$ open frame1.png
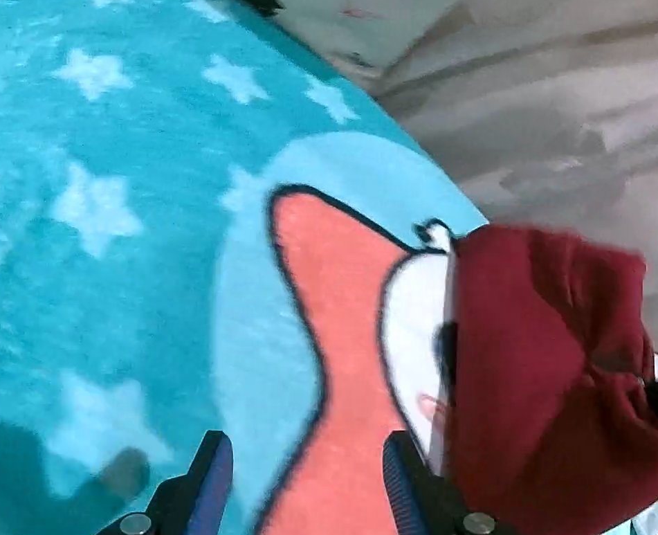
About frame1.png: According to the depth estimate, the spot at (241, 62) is 32.5 centimetres from the camera.
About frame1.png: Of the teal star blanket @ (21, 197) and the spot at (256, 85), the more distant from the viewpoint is the spot at (256, 85).
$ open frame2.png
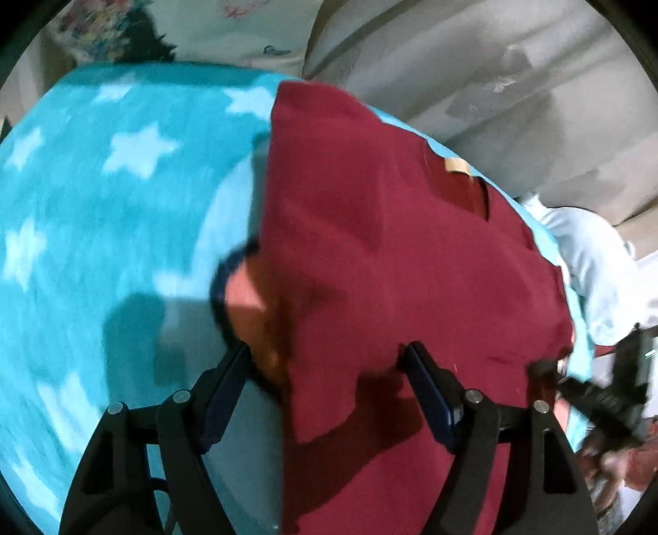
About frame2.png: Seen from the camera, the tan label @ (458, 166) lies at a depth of 21.8 centimetres.
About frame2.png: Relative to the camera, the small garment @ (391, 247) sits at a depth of 13.4 centimetres.
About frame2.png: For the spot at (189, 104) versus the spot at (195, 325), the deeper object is the spot at (189, 104).
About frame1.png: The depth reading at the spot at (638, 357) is 23.9 centimetres.
